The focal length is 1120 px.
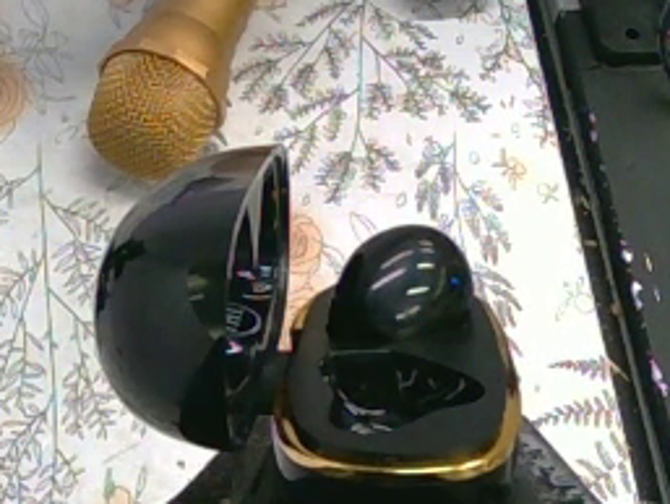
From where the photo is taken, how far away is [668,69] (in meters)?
0.468

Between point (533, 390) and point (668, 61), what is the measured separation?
16.2 centimetres

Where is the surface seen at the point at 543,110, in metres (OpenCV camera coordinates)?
(0.088, -0.059, 0.467)

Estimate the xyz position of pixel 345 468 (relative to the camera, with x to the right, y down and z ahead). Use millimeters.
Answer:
(1, 20, 102)

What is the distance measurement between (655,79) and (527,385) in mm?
156

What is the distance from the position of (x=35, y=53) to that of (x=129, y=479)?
18.7 cm

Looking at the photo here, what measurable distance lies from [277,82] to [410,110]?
56 mm

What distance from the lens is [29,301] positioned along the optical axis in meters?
0.413

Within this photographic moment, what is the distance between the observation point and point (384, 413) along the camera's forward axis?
0.107 metres

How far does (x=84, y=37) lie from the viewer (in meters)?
0.474

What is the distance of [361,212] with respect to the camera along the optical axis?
438 millimetres

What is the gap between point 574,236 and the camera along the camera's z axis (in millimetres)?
437

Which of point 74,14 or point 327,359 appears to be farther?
point 74,14

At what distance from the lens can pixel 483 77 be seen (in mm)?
474

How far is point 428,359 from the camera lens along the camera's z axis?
0.370 feet

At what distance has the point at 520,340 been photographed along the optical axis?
1.356 feet

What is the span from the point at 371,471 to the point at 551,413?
30.9cm

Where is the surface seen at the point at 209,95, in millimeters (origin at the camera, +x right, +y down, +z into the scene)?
(-45, -57, 418)

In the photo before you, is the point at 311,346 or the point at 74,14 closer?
the point at 311,346

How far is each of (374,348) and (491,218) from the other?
1.084ft
